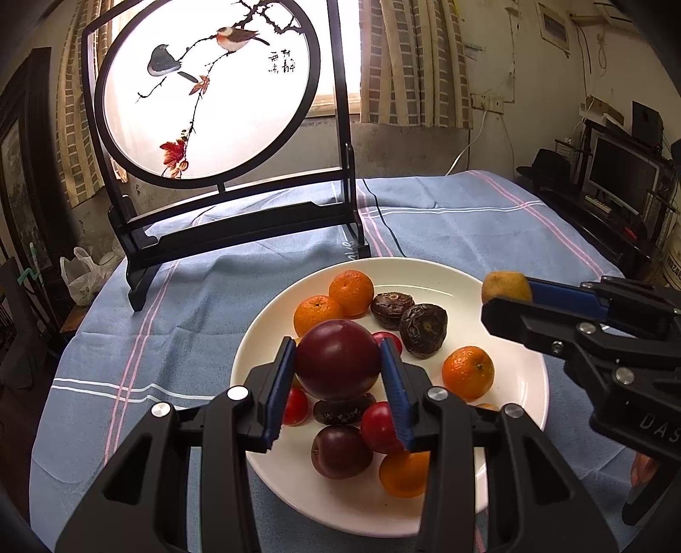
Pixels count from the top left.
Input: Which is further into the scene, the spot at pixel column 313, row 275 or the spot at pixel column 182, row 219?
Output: The spot at pixel column 182, row 219.
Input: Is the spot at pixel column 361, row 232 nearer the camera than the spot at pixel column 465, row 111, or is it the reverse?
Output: The spot at pixel column 361, row 232.
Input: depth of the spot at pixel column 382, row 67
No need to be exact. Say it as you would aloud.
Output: Sixty-five centimetres.
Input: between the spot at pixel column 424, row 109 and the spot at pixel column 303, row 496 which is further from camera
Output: The spot at pixel column 424, row 109.
